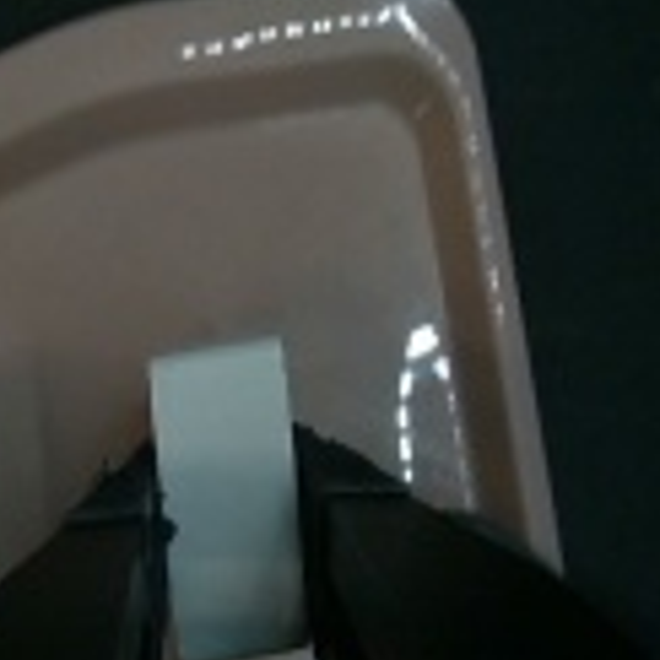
Say how far the pale pink rectangular plastic tray at (40,202) is from the point at (94,137). Measure in mm.
15 millimeters

Estimate how far from the lens the pale pink rectangular plastic tray at (40,202) is.
[1] 237 millimeters
[2] 166 millimeters
[3] 116 millimeters
[4] 81 millimeters
2

Distance from camera to the point at (630,300): does it exceed 80 millimeters?
[1] No
[2] Yes
2

